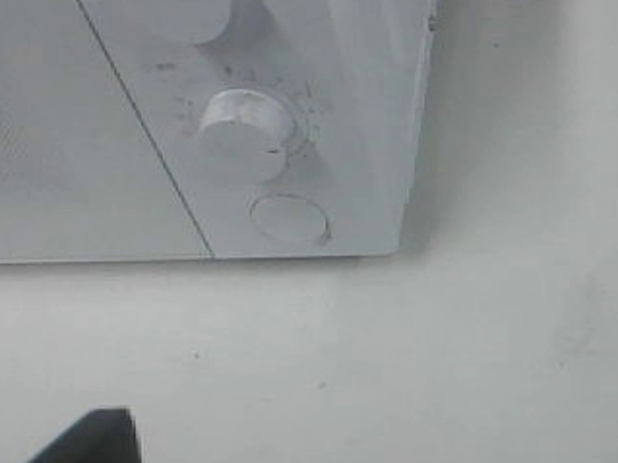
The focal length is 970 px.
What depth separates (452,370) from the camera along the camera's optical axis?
1.384ft

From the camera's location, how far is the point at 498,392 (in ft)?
1.346

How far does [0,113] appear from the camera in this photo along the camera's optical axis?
0.431m

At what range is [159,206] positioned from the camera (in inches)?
17.99

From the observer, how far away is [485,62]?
1.771 feet

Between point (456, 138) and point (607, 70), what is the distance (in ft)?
0.306

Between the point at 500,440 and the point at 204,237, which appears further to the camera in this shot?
the point at 204,237

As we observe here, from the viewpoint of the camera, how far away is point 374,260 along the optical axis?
0.469m

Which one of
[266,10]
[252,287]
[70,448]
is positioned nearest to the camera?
[70,448]

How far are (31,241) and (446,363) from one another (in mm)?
220

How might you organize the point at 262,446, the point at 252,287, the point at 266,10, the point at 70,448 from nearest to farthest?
the point at 70,448, the point at 266,10, the point at 262,446, the point at 252,287

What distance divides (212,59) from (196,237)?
4.59 inches

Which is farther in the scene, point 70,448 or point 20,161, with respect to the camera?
point 20,161

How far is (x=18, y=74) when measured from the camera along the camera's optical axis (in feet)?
1.343

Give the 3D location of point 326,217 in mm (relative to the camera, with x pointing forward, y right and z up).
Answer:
(439, 8, 6)

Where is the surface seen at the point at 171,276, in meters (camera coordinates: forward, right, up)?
(0.491, -0.068, -0.022)

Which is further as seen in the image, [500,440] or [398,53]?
[398,53]

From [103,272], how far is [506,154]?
214mm

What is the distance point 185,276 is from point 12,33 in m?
0.150

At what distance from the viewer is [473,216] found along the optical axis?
47.3 centimetres

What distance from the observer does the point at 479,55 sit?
1.786 ft

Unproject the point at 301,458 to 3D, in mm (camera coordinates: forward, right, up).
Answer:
(412, -3, -96)

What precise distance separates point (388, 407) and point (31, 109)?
0.199 m
